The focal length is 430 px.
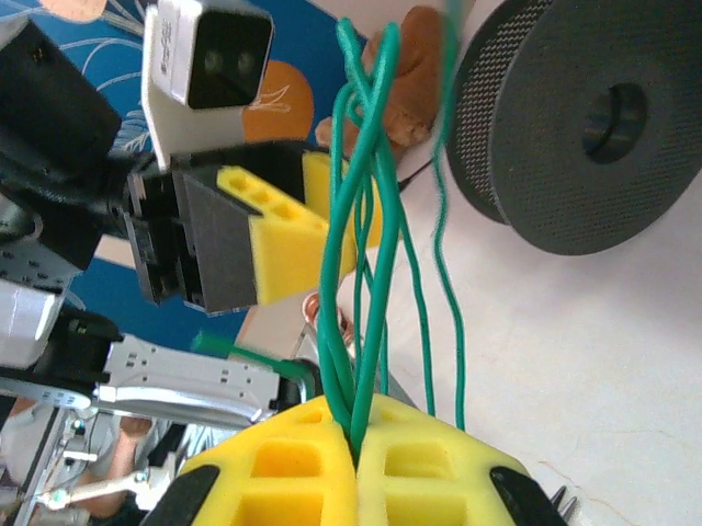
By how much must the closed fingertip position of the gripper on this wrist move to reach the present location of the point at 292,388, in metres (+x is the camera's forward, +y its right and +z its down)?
(0.443, -0.072, 0.123)

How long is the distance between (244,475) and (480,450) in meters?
0.037

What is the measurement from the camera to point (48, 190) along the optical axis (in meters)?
0.227

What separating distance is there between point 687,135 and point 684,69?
0.163 ft

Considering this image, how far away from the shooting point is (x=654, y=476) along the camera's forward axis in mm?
296

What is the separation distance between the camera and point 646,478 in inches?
11.77

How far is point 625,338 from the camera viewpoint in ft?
1.124

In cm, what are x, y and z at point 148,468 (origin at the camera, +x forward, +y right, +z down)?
(133.6, -62.6, 64.4)

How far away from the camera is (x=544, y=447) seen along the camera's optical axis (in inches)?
14.56

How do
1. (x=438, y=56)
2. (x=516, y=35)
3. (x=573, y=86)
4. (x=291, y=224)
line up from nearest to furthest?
(x=291, y=224), (x=573, y=86), (x=516, y=35), (x=438, y=56)

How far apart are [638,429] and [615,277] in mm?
123

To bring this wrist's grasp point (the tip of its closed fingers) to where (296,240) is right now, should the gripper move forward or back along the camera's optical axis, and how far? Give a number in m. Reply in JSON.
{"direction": "forward", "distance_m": 0.059}

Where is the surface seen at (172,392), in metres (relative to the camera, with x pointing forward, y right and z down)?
(0.479, -0.197, 0.145)

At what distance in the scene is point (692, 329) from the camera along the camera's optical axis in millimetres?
305

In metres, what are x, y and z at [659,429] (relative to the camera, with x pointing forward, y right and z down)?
(0.302, 0.220, 0.118)

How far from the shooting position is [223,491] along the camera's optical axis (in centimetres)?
5.8

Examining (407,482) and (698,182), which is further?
(698,182)

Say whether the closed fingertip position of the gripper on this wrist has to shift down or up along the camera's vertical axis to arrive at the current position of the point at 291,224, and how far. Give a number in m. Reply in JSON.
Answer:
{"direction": "up", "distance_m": 0.047}

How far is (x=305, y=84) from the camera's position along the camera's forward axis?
750 mm

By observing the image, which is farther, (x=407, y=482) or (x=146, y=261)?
(x=146, y=261)

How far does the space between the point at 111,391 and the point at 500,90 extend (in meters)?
0.465

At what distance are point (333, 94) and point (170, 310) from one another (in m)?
0.496

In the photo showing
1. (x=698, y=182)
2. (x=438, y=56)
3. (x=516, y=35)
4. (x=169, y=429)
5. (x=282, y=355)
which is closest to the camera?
(x=516, y=35)

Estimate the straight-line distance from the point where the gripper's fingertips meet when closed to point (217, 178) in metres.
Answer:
0.111

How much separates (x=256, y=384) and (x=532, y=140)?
15.95 inches

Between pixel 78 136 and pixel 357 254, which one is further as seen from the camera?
pixel 78 136

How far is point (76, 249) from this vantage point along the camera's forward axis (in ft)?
0.860
